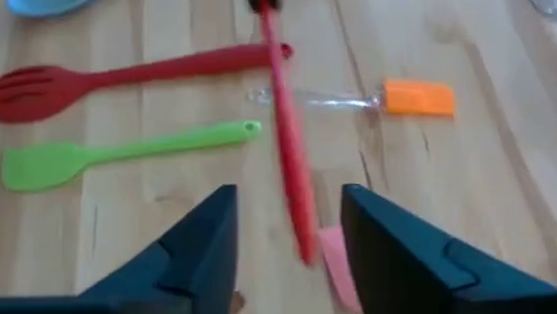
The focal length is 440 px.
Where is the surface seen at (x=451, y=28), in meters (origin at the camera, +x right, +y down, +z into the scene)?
(0.163, -0.121, 0.415)

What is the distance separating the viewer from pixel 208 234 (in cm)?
7.8

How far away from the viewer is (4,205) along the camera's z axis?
0.324 metres

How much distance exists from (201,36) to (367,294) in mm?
345

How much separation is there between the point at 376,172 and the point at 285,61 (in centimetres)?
12.7

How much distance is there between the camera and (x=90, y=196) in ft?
1.085

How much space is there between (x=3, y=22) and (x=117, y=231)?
0.240m

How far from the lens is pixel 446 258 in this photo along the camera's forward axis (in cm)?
7.2

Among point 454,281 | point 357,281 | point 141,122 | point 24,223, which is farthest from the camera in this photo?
point 141,122

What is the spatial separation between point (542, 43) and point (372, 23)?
0.159 metres

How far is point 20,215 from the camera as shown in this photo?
0.322 metres

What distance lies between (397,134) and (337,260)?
118 mm

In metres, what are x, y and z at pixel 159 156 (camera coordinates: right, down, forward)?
(-0.096, -0.001, 0.347)

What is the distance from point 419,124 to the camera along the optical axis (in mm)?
372

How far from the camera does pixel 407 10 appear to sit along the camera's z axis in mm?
421

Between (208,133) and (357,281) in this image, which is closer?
(357,281)

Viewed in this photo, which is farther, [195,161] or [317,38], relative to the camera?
[317,38]

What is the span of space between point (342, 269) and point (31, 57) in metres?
0.322

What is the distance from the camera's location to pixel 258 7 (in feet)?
0.718

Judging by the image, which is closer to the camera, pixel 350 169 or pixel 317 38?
pixel 350 169

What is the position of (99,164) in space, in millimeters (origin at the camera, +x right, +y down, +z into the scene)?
(-142, 6, 341)

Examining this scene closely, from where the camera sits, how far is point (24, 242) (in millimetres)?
314

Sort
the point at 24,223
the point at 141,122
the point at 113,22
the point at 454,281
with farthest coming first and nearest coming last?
the point at 113,22 > the point at 141,122 > the point at 24,223 > the point at 454,281
